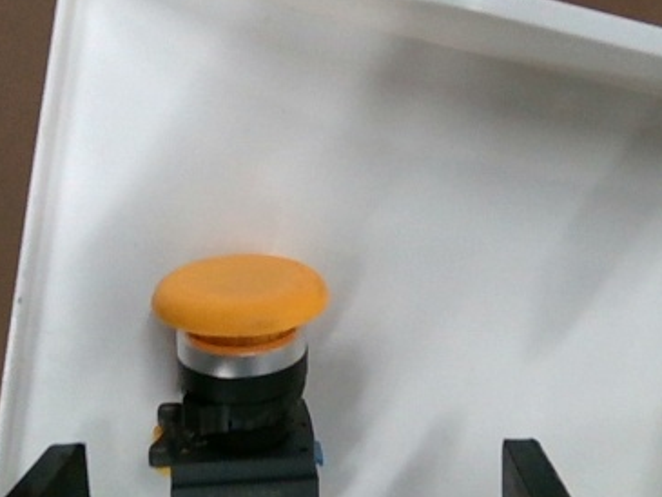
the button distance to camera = 0.149 m.
